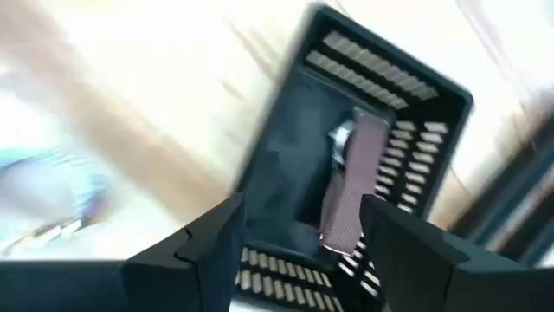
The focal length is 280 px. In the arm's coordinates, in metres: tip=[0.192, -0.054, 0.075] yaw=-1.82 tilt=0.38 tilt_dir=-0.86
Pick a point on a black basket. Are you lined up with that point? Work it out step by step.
Black basket: at (290, 156)
Where the gripper would land: (264, 179)
Error right in the picture ~ 0.018 m
Error up in the picture ~ 0.015 m
Picture right, in the arm's axes = (cos(yaw), sin(yaw)) = (cos(-1.82), sin(-1.82)) = (-0.247, -0.969)
Picture up, in the arm's axes = (-sin(yaw), cos(yaw)) = (0.969, -0.247)
Move = error right * picture right + error up * picture up = 0.018 * (-0.247, -0.969) + 0.015 * (0.969, -0.247) = (0.010, -0.021) m
Goal = tip + move = (0.192, -0.054) + (0.010, -0.021) = (0.202, -0.075) m
Distance to move = sqrt(0.010**2 + (-0.021)**2) = 0.023 m
Lined up (within 0.02 m)? 0.023 >= 0.02, so no
